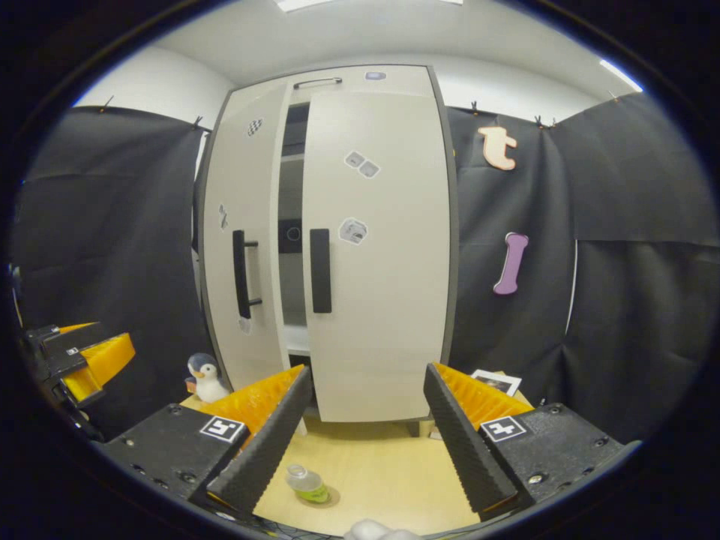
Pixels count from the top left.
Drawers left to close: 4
Q1. the surface at x=424, y=166 further from lens than the surface at x=515, y=202
A1. no

Q2. Less than 79 in between the lens and the surface at x=179, y=323?
A2. yes

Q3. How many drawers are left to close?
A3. 4 drawers

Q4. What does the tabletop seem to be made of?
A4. It seems to be made of light wood.

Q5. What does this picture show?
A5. A fisheye view past an open gripper shows a pale cabinet with its left door ajar, standing on a wooden surface with black curtains around it.

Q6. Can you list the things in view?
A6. There is a cabinet, a penguin toy, a small bottle, two decorative letters, black curtains and gripper fingers.

Q7. The cabinet at pixel x=332, y=247 and the surface at x=398, y=428: which one is nearer to the camera? Answer in a sentence.
A7. That would be the cabinet at pixel x=332, y=247.

Q8. Distance from the surface at x=229, y=255 to the cabinet at pixel x=332, y=247? Answer in a sentence.
A8. The distance is about 7.3 in.

